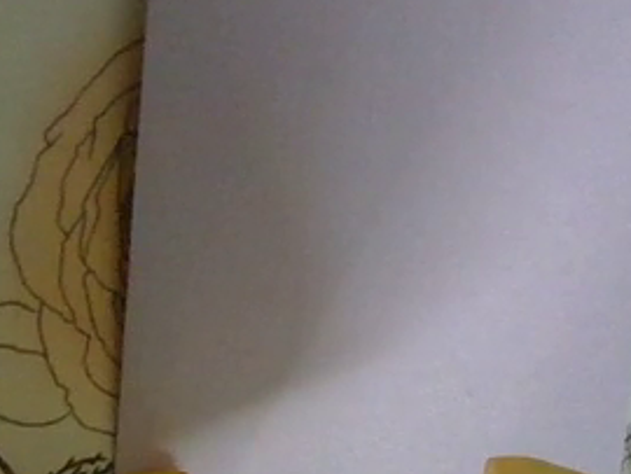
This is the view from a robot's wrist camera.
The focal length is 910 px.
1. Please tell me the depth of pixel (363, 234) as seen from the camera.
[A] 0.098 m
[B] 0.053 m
A
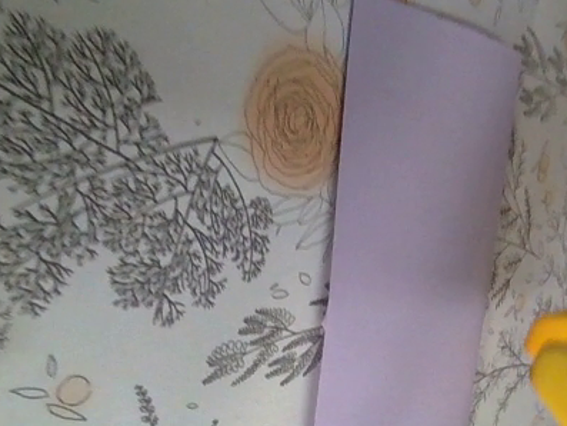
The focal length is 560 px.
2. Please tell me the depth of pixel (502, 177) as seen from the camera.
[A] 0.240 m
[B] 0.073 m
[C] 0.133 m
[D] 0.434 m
A
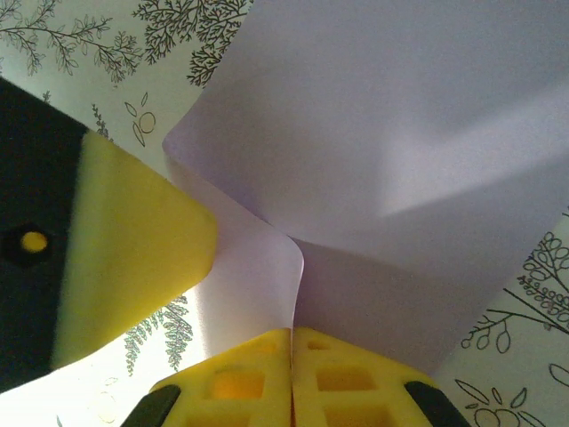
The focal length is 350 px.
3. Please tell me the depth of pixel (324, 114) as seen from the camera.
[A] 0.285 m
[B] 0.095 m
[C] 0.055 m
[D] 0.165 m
B
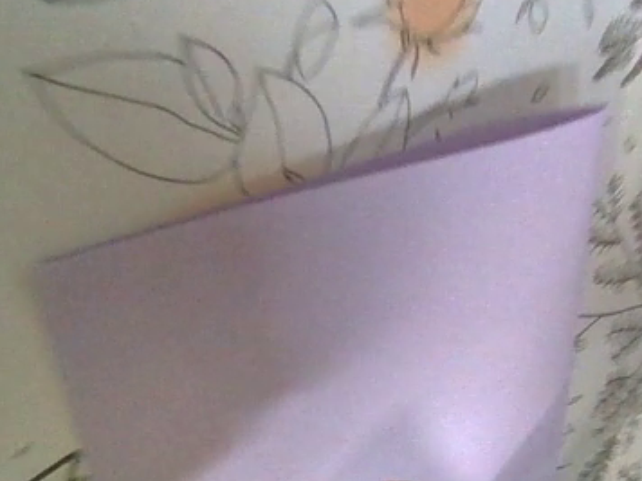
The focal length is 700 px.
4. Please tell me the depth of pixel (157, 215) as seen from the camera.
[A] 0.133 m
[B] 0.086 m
B
